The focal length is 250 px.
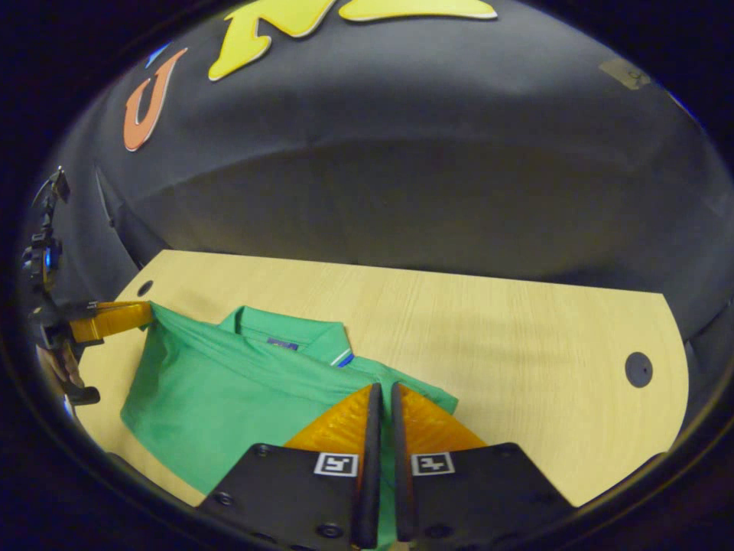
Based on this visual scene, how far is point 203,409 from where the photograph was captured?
0.576 feet

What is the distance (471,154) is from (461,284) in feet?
0.569

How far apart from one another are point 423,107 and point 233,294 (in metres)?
0.361

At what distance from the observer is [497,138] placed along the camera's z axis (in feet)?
0.532

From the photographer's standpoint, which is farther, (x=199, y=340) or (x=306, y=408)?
(x=199, y=340)

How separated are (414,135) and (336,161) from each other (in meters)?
0.086

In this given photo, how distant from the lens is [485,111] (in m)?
0.146

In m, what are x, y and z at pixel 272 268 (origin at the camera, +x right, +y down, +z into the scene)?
(-0.150, -0.012, 0.369)

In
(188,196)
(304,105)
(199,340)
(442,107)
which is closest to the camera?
(442,107)

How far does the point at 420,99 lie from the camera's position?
0.512ft

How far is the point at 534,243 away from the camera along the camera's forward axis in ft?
0.759

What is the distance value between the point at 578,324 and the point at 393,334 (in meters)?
0.220

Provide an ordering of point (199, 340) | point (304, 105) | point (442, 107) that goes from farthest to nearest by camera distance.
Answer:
point (199, 340) → point (304, 105) → point (442, 107)

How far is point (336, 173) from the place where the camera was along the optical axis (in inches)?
9.43

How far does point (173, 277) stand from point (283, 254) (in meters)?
0.300

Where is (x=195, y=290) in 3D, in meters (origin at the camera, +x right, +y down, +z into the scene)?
(-0.307, 0.027, 0.358)

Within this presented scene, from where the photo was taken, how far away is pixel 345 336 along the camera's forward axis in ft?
0.786

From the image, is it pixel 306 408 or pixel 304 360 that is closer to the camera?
pixel 306 408

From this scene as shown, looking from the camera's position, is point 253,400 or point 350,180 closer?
point 253,400

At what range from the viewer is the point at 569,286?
24.5 centimetres

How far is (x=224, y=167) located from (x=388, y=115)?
229mm

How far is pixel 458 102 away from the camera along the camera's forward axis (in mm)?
148

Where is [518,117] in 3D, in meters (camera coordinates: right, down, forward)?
(0.126, -0.158, 0.137)
